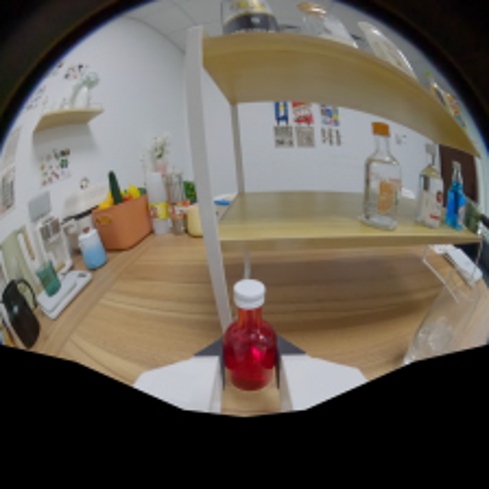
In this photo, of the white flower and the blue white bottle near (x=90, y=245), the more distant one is the white flower.
